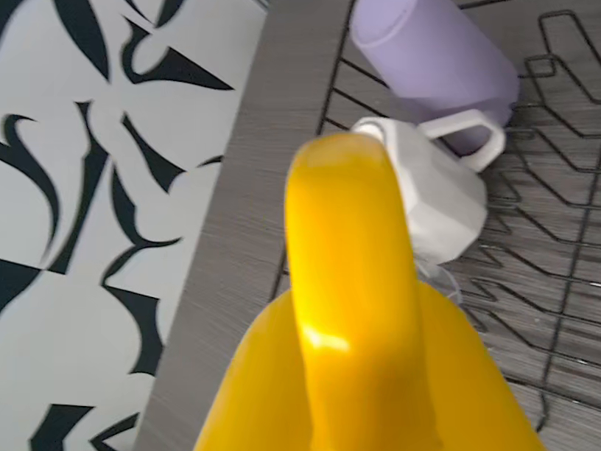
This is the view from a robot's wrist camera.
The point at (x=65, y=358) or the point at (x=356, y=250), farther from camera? The point at (x=65, y=358)
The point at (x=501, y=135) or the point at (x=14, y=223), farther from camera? The point at (x=14, y=223)
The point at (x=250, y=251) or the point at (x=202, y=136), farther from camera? The point at (x=202, y=136)
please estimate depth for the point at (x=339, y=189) Around 0.082 m
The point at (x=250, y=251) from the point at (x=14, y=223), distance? Around 0.270 m
